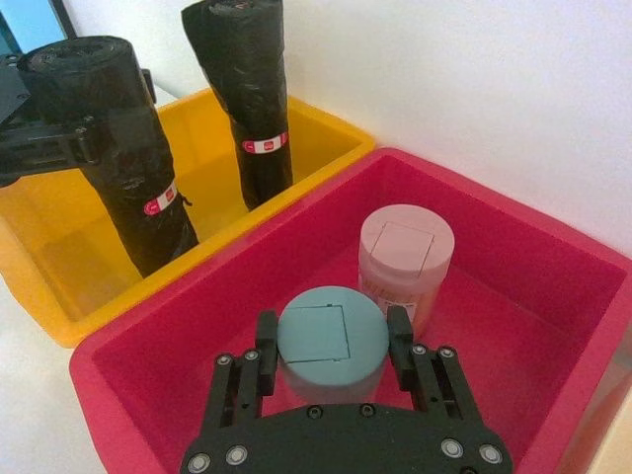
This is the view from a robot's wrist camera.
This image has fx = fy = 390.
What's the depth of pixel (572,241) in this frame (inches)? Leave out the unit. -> 8.6
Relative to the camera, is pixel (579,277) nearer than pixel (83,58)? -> Nope.
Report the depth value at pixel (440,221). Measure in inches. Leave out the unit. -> 8.3
